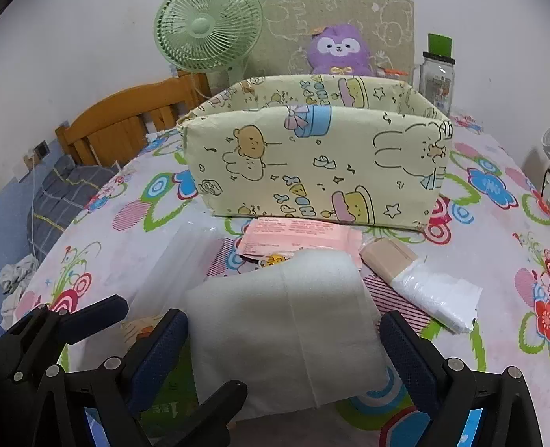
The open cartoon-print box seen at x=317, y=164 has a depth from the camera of 15.8 cm.
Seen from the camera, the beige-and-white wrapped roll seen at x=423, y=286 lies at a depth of 13.0 cm.
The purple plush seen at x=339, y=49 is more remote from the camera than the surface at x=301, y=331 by 30.9 cm.
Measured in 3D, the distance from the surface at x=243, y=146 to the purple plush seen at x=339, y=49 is 42.8 cm.
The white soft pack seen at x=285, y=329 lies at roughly 9.6 cm from the camera.
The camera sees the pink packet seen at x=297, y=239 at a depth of 18.1 cm.
